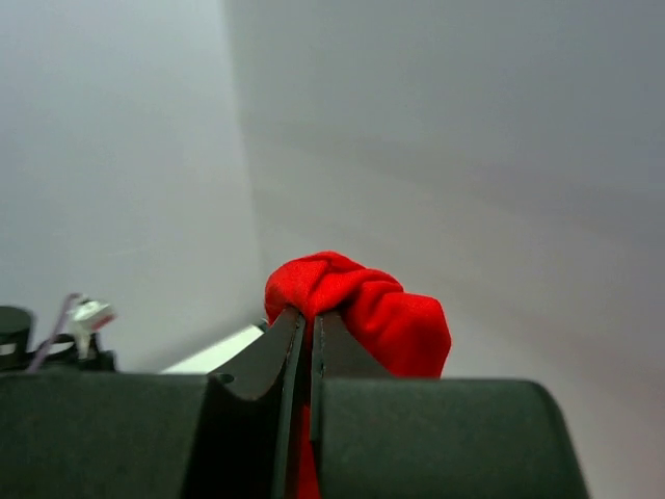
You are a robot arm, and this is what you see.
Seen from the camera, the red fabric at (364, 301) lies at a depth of 13 cm.
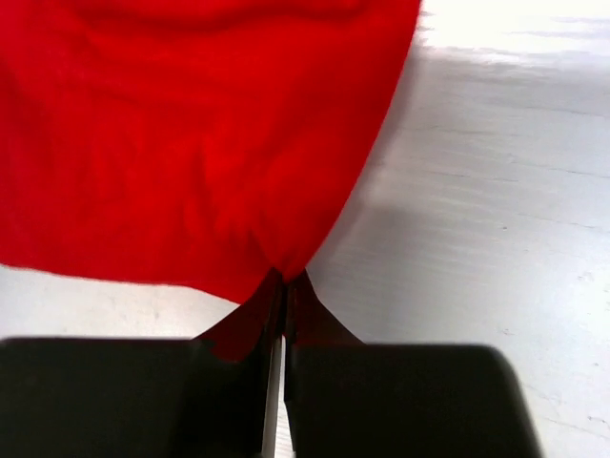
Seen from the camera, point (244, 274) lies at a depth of 15 cm.
